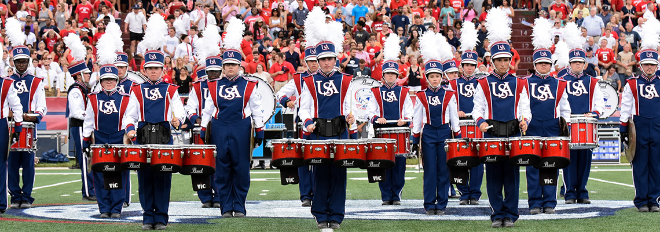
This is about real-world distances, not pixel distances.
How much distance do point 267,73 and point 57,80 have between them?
5803 mm

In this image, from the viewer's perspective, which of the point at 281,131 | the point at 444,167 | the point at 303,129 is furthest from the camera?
the point at 281,131

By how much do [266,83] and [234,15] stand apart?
18.9 m

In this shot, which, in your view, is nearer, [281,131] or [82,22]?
[281,131]

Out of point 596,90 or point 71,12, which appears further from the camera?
point 71,12

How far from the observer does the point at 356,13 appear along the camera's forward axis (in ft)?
152

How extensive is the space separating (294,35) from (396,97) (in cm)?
2321

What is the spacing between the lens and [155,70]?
711 inches

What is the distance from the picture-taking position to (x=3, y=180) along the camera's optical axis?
2005 cm

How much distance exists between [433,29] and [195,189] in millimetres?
25311

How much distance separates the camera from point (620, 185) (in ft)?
89.3

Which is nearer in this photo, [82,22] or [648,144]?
[648,144]

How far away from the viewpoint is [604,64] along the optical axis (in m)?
42.2

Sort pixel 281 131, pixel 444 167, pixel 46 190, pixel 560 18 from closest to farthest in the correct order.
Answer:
pixel 444 167 → pixel 46 190 → pixel 281 131 → pixel 560 18

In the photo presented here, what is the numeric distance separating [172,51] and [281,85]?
4.90 meters

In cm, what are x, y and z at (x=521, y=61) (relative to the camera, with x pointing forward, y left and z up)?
(4803, -552, 156)

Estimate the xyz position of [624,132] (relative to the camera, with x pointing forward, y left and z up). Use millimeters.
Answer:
(20250, -3569, -200)

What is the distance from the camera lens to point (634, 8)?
48.6 metres

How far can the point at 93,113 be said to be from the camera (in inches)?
762

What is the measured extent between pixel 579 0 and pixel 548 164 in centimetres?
3329

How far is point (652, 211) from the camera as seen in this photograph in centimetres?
1939

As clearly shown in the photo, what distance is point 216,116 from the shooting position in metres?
18.9

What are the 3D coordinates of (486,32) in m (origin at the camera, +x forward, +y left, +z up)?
(42.78, -4.00, 2.13)
